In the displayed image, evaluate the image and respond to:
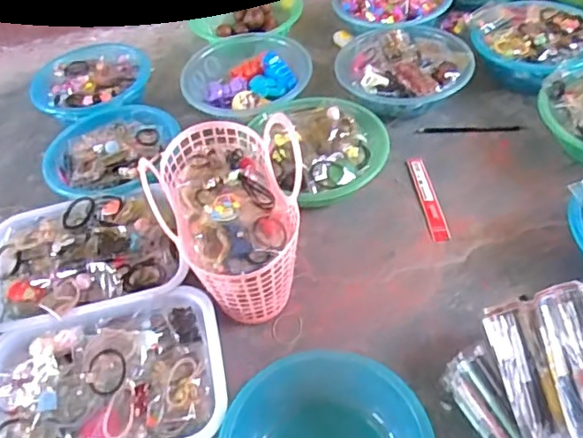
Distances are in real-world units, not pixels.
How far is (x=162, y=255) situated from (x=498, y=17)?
0.767 metres

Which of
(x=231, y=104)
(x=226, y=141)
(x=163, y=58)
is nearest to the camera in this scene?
(x=226, y=141)

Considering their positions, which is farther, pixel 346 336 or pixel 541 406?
pixel 346 336

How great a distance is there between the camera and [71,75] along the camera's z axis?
42.98 inches

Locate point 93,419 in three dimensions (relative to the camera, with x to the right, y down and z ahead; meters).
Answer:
(-0.226, 0.228, 0.643)

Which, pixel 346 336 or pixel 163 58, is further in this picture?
pixel 163 58

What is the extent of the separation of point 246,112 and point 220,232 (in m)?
0.382

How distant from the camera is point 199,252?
69.1 cm

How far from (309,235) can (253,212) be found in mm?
153

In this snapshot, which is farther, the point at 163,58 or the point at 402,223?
the point at 163,58

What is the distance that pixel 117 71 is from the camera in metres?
1.089

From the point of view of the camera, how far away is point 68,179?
2.880 feet

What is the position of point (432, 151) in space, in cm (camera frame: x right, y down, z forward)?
(24.2, -11.6, 96.7)

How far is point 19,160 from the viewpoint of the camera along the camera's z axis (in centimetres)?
104.9

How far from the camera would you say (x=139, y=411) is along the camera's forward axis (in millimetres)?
631

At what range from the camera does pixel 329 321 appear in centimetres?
76.9

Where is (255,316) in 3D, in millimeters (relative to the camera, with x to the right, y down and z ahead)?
(-47, 128, 739)

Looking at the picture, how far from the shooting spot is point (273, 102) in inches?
40.66

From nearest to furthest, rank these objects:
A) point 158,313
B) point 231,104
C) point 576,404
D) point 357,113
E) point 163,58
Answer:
point 576,404
point 158,313
point 357,113
point 231,104
point 163,58

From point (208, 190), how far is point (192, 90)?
0.371 meters

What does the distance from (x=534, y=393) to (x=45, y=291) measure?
61.2 cm

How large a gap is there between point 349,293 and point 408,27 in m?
0.558

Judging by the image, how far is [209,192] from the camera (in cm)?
75.8
